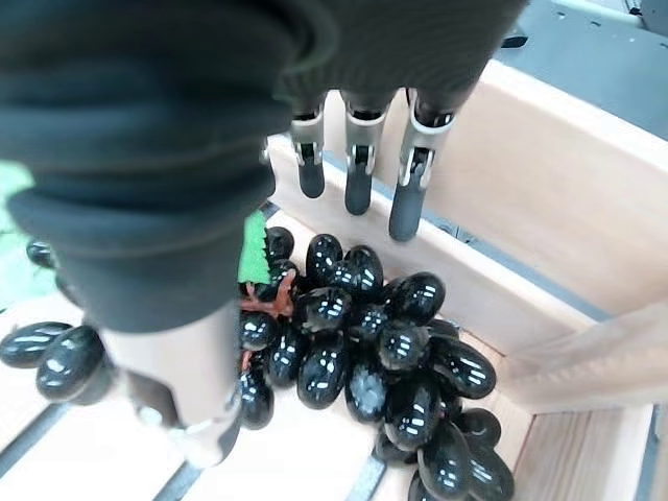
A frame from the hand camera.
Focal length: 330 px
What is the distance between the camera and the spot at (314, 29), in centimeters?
5.0cm
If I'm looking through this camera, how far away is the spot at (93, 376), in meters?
0.127m
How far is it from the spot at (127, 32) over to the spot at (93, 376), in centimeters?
13.1cm
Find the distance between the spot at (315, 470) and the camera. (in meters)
0.162m
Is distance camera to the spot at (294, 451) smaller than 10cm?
no
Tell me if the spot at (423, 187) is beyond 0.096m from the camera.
yes
